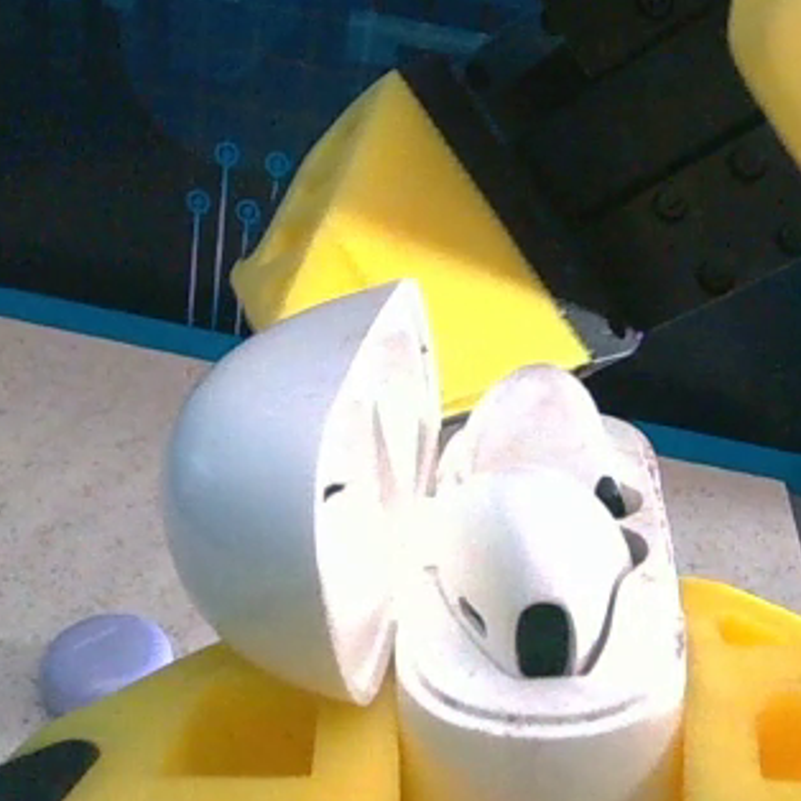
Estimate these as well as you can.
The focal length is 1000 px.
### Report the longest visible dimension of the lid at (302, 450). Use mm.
28 millimeters.

